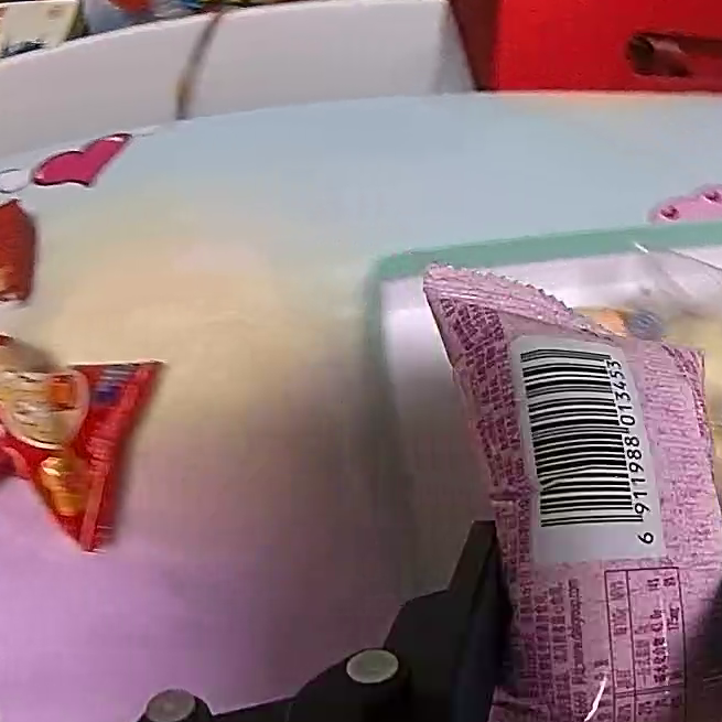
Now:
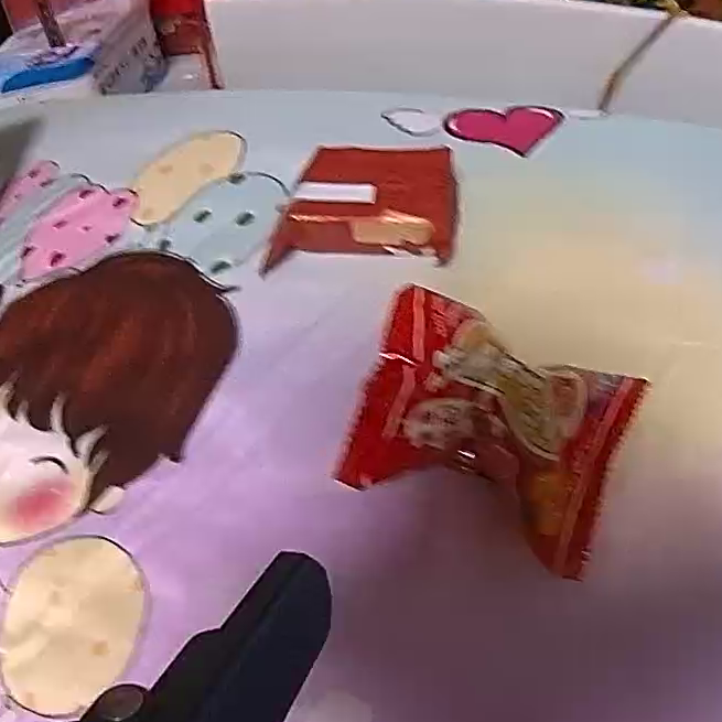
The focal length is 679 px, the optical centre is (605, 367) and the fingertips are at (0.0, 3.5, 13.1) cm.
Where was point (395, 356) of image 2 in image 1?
out of view
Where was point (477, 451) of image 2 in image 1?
[7, 455]
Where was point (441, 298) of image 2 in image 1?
out of view
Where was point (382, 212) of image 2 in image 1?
out of view
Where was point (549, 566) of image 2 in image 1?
[79, 542]
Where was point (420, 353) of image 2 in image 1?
out of view
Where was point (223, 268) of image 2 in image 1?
out of view
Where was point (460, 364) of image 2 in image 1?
out of view
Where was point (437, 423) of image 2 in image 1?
out of view
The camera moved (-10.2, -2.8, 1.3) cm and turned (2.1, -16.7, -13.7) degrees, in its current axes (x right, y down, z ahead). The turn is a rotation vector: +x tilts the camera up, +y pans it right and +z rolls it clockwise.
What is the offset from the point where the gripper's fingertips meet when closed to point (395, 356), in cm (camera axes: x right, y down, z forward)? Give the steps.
In image 1: out of view, so can't triangulate
Depth: about 19.3 cm
Right of the camera: about -6.2 cm
Down from the camera: about -0.3 cm
From the fingertips = (right, down, depth) - fingertips = (-6.2, -0.3, 19.3) - (0.0, 3.5, 13.1) = (-6.2, -3.8, 6.2) cm
Between the fingers? no
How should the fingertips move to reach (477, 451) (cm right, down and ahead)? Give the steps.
In image 1: (7, 455)
Lens distortion: too large to triangulate
Depth: about 18.1 cm
Right of the camera = (x - centre x) * depth / focal length = (477 - 605) * 18.1 / 679 = -3.4 cm
Down from the camera = (y - centre y) * depth / focal length = (451 - 367) * 18.1 / 679 = 2.2 cm
From the fingertips = (right, down, depth) - fingertips = (-3.4, 2.2, 18.1) - (0.0, 3.5, 13.1) = (-3.4, -1.3, 5.0) cm
Between the fingers? no
